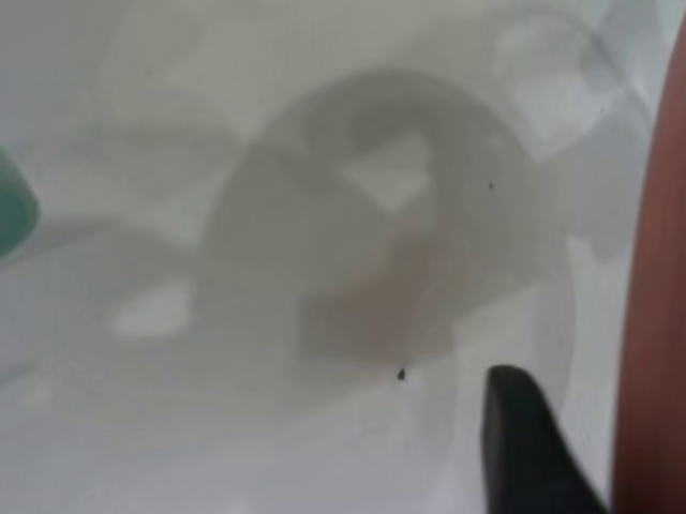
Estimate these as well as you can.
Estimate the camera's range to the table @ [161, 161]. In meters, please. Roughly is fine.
0.23 meters.
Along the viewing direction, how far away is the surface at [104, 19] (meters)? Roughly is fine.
0.23 meters.
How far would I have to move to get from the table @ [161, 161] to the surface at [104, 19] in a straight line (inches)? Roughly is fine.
2 inches.
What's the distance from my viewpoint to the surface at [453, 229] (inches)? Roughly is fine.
11 inches.
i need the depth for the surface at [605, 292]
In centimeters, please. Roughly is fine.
32 centimeters.
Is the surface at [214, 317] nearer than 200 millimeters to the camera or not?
Nope.
